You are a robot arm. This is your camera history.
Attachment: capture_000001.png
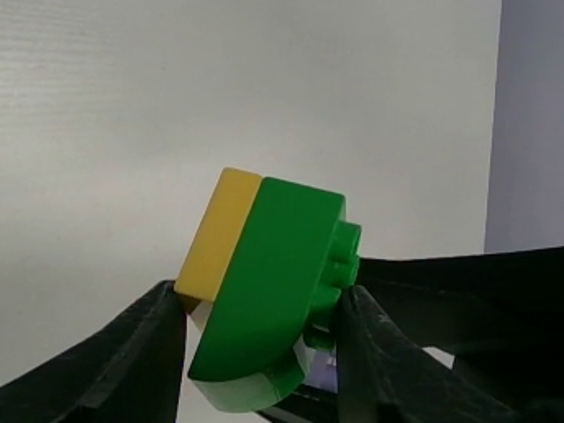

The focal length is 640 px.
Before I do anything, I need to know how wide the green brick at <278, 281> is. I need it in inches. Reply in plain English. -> Roughly 0.9 in.
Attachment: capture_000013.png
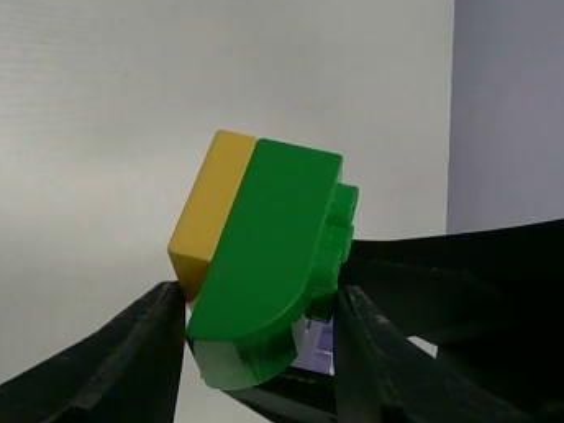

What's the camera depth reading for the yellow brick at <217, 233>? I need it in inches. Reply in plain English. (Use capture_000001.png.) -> The depth is 5.4 in.
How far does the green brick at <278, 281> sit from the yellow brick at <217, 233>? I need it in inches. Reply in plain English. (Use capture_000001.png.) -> Roughly 0.7 in.
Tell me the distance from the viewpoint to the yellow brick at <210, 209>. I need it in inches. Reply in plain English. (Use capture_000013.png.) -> I'd say 5.2 in.
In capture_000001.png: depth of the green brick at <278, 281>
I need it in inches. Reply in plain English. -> Estimated at 5.2 in.
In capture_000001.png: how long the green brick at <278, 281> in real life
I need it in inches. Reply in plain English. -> It's about 2.0 in long.
